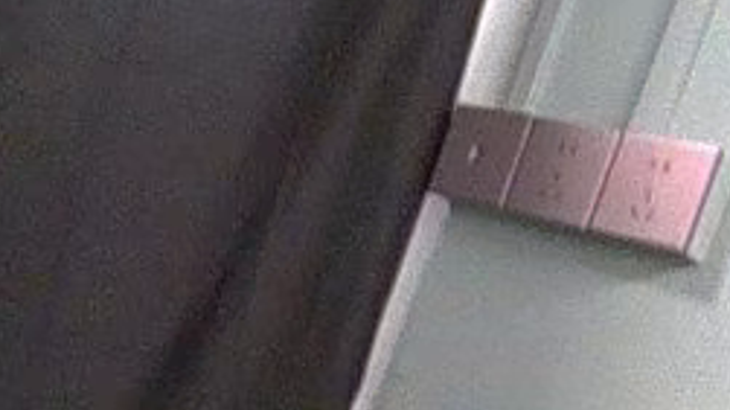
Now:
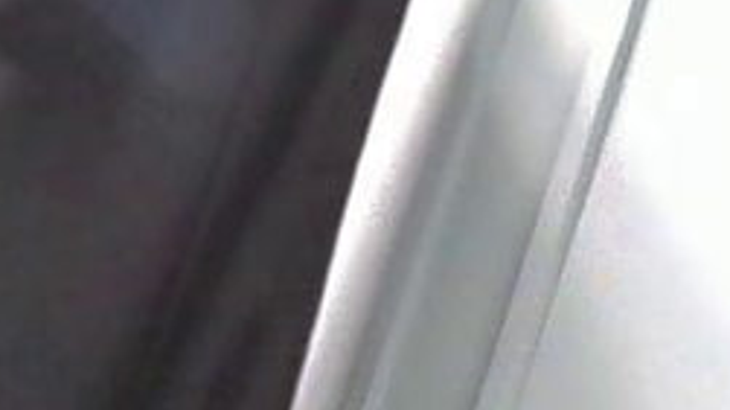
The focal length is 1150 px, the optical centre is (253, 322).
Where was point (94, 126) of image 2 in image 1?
out of view
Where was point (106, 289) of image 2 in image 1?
out of view
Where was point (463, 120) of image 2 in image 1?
out of view
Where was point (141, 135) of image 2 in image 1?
out of view
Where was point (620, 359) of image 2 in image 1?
out of view
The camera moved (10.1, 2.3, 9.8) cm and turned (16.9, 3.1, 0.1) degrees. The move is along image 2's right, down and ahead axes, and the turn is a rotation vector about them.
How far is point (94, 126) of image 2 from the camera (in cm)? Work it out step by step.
Match in image 1: out of view, so can't triangulate
Estimated depth ~ 92.4 cm
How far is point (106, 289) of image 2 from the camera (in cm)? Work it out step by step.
Match in image 1: out of view, so can't triangulate
Estimated depth ~ 92.2 cm
